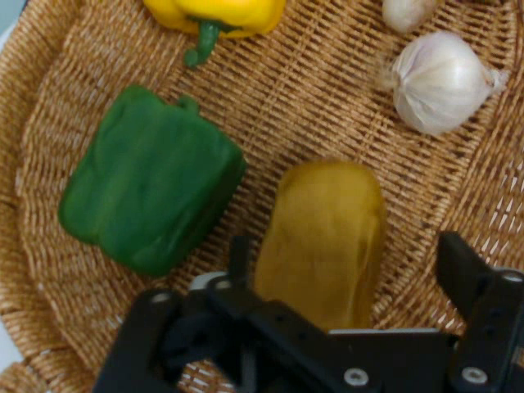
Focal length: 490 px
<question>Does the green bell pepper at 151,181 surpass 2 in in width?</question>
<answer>yes</answer>
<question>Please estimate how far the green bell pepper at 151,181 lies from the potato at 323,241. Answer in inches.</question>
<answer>3.1</answer>
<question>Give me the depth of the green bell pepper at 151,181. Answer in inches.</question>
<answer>8.5</answer>
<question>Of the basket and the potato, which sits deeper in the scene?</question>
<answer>basket</answer>
